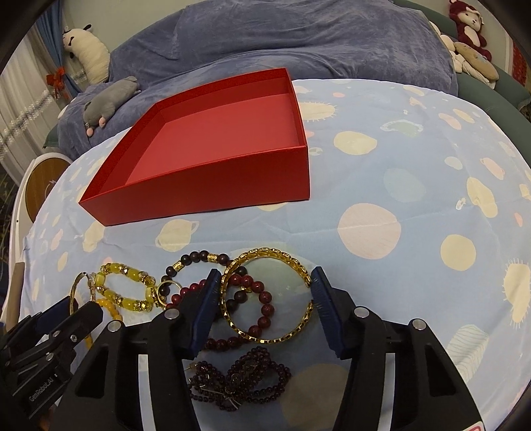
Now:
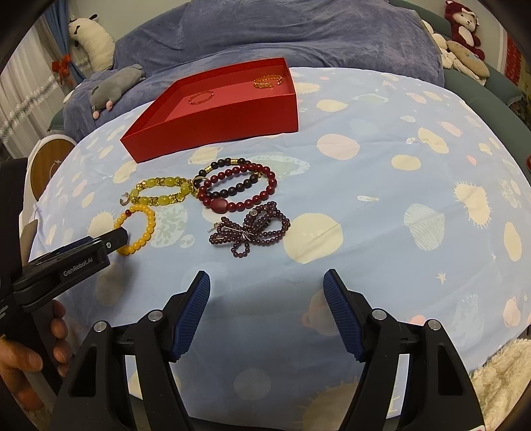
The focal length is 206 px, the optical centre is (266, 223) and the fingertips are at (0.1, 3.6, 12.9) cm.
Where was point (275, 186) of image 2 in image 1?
[271, 316]
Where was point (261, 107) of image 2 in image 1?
[257, 166]
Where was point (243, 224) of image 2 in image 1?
[226, 379]
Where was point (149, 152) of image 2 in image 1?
[115, 216]
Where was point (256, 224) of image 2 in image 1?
[243, 383]
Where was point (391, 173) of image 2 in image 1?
[443, 280]
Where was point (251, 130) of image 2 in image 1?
[242, 198]
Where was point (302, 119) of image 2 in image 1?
[315, 173]
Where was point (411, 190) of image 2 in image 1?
[461, 304]
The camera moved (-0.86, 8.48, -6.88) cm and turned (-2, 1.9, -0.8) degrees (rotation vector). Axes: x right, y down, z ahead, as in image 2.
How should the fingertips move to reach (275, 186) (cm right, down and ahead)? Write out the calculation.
In image 1: (271, 316)
Lens distortion: small
Without the rotation = (271, 316) rotated by (2, -1.9, 0.8) degrees = (263, 307)
Parallax in y = 307 − 186 = 121 px
Pixels from centre = 307 − 223 = 84 px
Depth = (focal length × move down − pixels from centre × move ahead) / parallax = (206 × 8.48 − 84 × (-6.88)) / 121 = (1746.88 − (-577.92)) / 121 = 2324.8 / 121 = 19.2 cm
Right of the camera = (x − centre x) × depth / focal length = (275 − 266) × 19.2 / 206 = 0.8 cm
Down from the camera = (y − centre y) × depth / focal length = (186 − 223) × 19.2 / 206 = -3.4 cm
Offset = (right, down, depth) − fingertips = (0.8, -3.4, 19.2) − (0.1, 3.6, 12.9) = (0.7, -7.0, 6.3) cm
Between the fingers? no
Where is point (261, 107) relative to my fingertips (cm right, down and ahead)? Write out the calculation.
In image 1: (257, 166)
Lens distortion: too large to triangulate
Estimated depth ≈ 19.6 cm
Right of the camera ≈ -0.6 cm
Down from the camera ≈ -12.4 cm
Offset = (right, down, depth) − fingertips = (-0.6, -12.4, 19.6) − (0.1, 3.6, 12.9) = (-0.7, -16.0, 6.7) cm
Between the fingers? no
